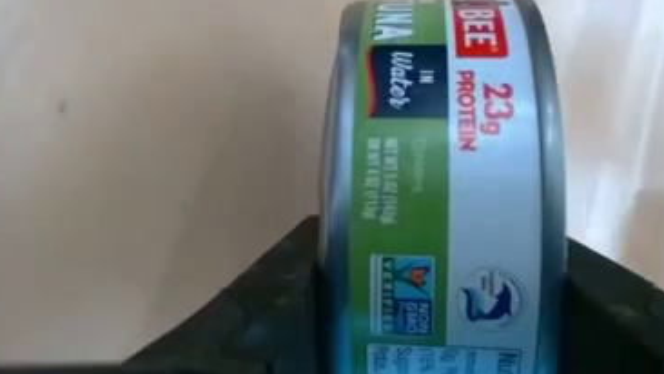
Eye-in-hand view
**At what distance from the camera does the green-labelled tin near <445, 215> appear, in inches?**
The green-labelled tin near <445, 215> sits about 3.1 inches away.

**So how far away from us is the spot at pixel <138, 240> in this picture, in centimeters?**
Looks like 12.9 centimeters.

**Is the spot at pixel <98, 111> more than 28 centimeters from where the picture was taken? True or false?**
False.

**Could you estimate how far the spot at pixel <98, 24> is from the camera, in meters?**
Estimated at 0.119 meters.

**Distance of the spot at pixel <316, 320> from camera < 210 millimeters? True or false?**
True.

